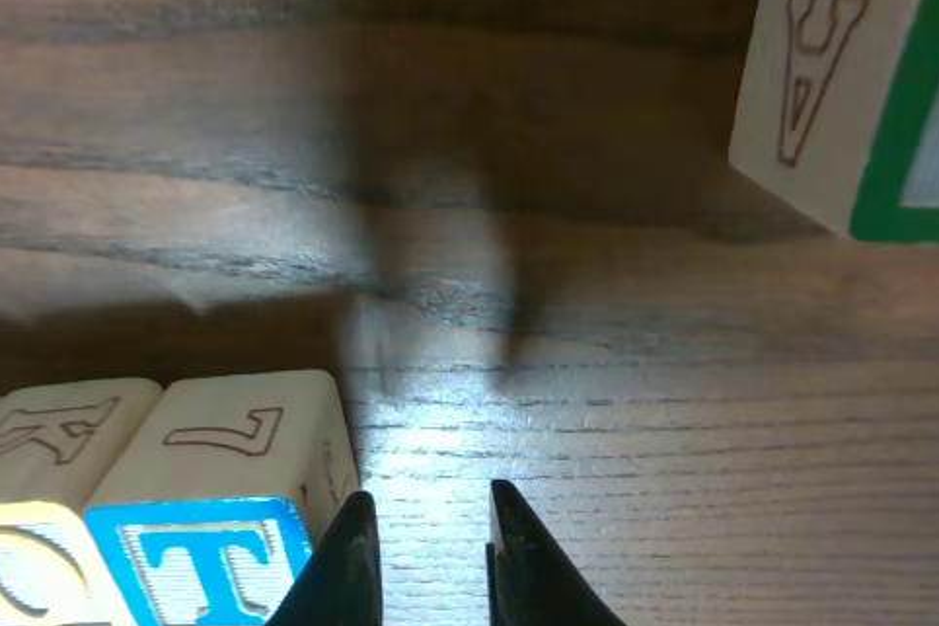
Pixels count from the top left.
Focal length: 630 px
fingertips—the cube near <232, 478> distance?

2.9 cm

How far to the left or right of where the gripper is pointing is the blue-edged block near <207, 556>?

Left 2.8 cm

